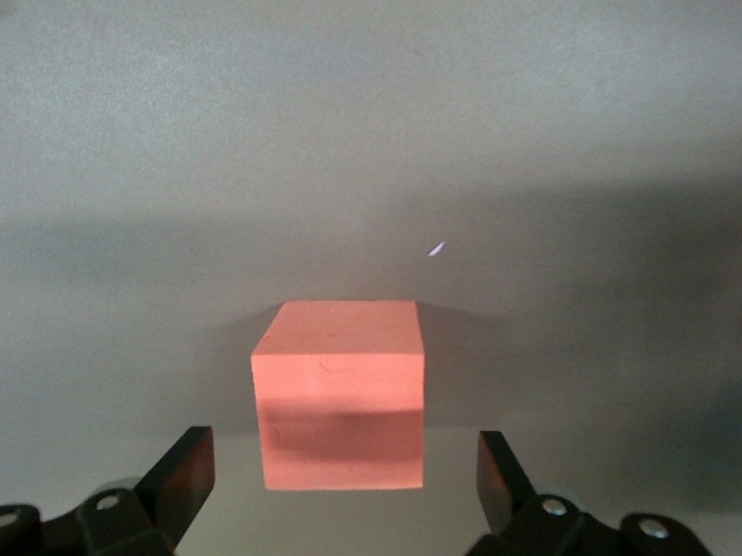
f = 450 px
vertical offset of the orange block from the tool axis in the gripper's own frame? Measure in cm. A rough figure will do. Leave out the unit. Count down as positive.
Answer: -3
What's the distance from my viewpoint to the orange block? Measure in cm. A rough figure will do. Leave out the unit.
Answer: 16
